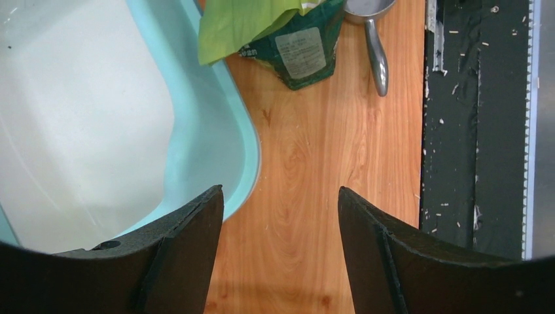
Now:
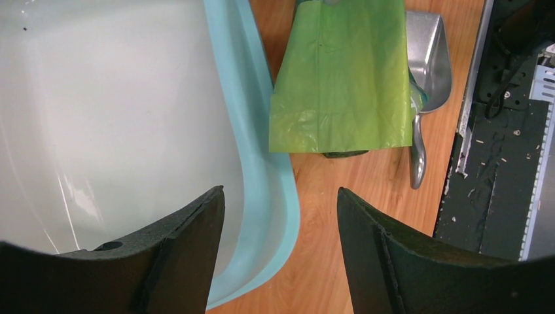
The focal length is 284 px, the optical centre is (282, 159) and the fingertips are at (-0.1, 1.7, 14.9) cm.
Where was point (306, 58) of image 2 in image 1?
out of view
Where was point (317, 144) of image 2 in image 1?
[233, 43]
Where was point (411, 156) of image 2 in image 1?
[371, 63]
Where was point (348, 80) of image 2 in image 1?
out of view
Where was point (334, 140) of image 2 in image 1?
[244, 35]
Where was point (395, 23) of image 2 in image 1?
out of view
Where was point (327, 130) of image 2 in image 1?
[240, 30]
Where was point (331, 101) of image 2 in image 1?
[242, 3]
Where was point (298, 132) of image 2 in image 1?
[218, 40]
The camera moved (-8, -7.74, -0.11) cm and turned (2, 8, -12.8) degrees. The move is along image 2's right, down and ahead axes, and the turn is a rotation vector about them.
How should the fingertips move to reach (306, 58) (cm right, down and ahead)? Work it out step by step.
In image 1: out of view, so can't triangulate
Estimated depth ≈ 21.9 cm
Right of the camera = (x - centre x) * depth / focal length = (306 - 282) * 21.9 / 284 = 1.9 cm
Down from the camera = (y - centre y) * depth / focal length = (58 - 159) * 21.9 / 284 = -7.8 cm
Offset = (right, down, depth) - fingertips = (1.9, -7.8, 21.9) - (-0.1, 1.7, 14.9) = (2.0, -9.5, 7.0) cm
Between the fingers? no
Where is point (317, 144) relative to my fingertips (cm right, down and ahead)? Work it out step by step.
In image 1: (233, 43)
Lens distortion: small
Corrected for the turn = (233, 43) rotated by (-2, -8, 12.8) degrees = (219, 39)
Shift in y = 39 - 144 = -105 px
Pixels from centre = 39 - 159 = -120 px
Depth = (focal length * move down - pixels from centre * move ahead) / shift = (284 * (-7.74) - (-120) * (-0.11)) / (-105) = (-2198.16 - 13.2) / (-105) = -2211.36 / (-105) = 21.1 cm
Right of the camera = (x - centre x) * depth / focal length = (317 - 282) * 21.1 / 284 = 2.6 cm
Down from the camera = (y - centre y) * depth / focal length = (144 - 159) * 21.1 / 284 = -1.1 cm
Offset = (right, down, depth) - fingertips = (2.6, -1.1, 21.1) - (-0.1, 1.7, 14.9) = (2.7, -2.8, 6.2) cm
Between the fingers? no
